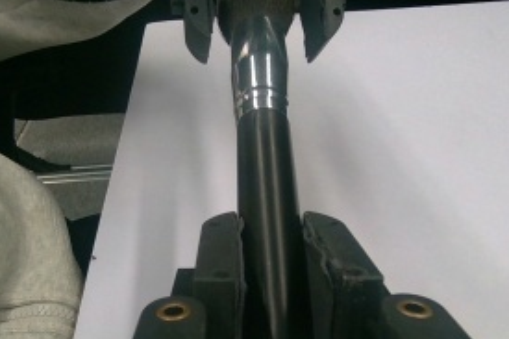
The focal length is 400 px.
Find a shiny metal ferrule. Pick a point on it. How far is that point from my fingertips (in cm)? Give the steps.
Where the fingertips would meet: pixel (268, 243), depth ≈ 11.2 cm
Shiny metal ferrule: pixel (260, 73), depth ≈ 12.8 cm
Ahead = object depth - fingertip depth = 12.8 - 11.2 = 1.6 cm
Right of the fingertips ≈ -0.1 cm
Down from the fingertips ≈ -5.4 cm
Straight-line distance = sqrt(ahead^2 + right^2 + down^2) = sqrt(1.6^2 + (-0.1)^2 + (-5.4)^2) = 5.6 cm
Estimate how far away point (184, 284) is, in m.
0.084
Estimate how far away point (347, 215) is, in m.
0.243
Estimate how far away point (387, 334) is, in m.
0.065
